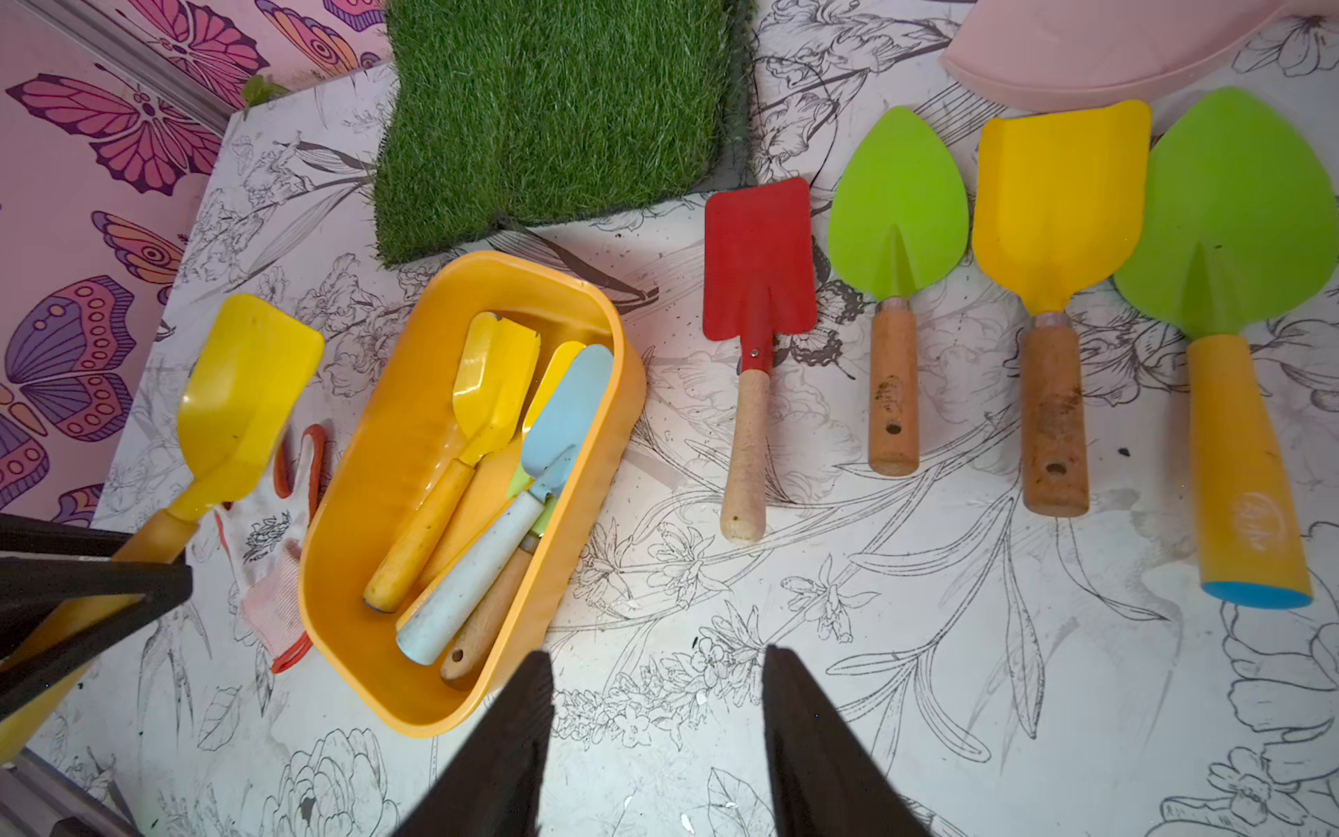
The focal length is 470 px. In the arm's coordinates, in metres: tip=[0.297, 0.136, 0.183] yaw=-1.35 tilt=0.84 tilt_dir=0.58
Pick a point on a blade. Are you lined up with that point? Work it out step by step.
Blade: at (242, 397)
Where the gripper would land, going straight down: (779, 612)
Gap right in the image ≈ -0.198 m
Gap up in the image ≈ 0.082 m
Image right, in the arm's axes = (cos(yaw), sin(yaw)) = (cos(-1.35), sin(-1.35)) = (0.219, -0.976)
Image up, in the arm's axes = (-sin(yaw), cos(yaw)) = (0.976, 0.219)
Move = gap right × image right + gap up × image up = -0.198 × (0.219, -0.976) + 0.082 × (0.976, 0.219) = (0.037, 0.211) m
New position = tip + move = (0.297, 0.136) + (0.037, 0.211) = (0.334, 0.347) m
Distance to move = √(0.037² + 0.211²) = 0.214 m
Lined up (within 0.02 m)? 0.214 ≥ 0.02, so no
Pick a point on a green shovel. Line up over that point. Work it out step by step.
Green shovel: at (897, 203)
Where the gripper would land, going straight down: (779, 612)
Gap right in the image ≈ 0.082 m
Gap up in the image ≈ 0.204 m
Image right, in the arm's axes = (cos(yaw), sin(yaw)) = (cos(-1.35), sin(-1.35)) = (0.219, -0.976)
Image up, in the arm's axes = (-sin(yaw), cos(yaw)) = (0.976, 0.219)
Move = gap right × image right + gap up × image up = 0.082 × (0.219, -0.976) + 0.204 × (0.976, 0.219) = (0.217, -0.035) m
New position = tip + move = (0.297, 0.136) + (0.217, -0.035) = (0.514, 0.101) m
Distance to move = √(0.217² + (-0.035)²) = 0.220 m
Lined up before the move (within 0.02 m)? 0.220 ≥ 0.02, so no
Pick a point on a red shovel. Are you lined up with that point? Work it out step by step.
Red shovel: at (757, 261)
Where the gripper would land, going straight down: (779, 612)
Gap right in the image ≈ 0.001 m
Gap up in the image ≈ 0.187 m
Image right, in the arm's axes = (cos(yaw), sin(yaw)) = (cos(-1.35), sin(-1.35)) = (0.219, -0.976)
Image up, in the arm's axes = (-sin(yaw), cos(yaw)) = (0.976, 0.219)
Move = gap right × image right + gap up × image up = 0.001 × (0.219, -0.976) + 0.187 × (0.976, 0.219) = (0.183, 0.040) m
New position = tip + move = (0.297, 0.136) + (0.183, 0.040) = (0.480, 0.176) m
Distance to move = √(0.183² + 0.040²) = 0.187 m
Lined up (within 0.02 m)? 0.187 ≥ 0.02, so no
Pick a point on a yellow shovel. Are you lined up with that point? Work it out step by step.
Yellow shovel: at (1058, 210)
Where the gripper would land, going straight down: (779, 612)
Gap right in the image ≈ 0.150 m
Gap up in the image ≈ 0.179 m
Image right, in the arm's axes = (cos(yaw), sin(yaw)) = (cos(-1.35), sin(-1.35)) = (0.219, -0.976)
Image up, in the arm's axes = (-sin(yaw), cos(yaw)) = (0.976, 0.219)
Move = gap right × image right + gap up × image up = 0.150 × (0.219, -0.976) + 0.179 × (0.976, 0.219) = (0.208, -0.107) m
New position = tip + move = (0.297, 0.136) + (0.208, -0.107) = (0.505, 0.029) m
Distance to move = √(0.208² + (-0.107)²) = 0.234 m
Lined up (within 0.02 m)? 0.234 ≥ 0.02, so no
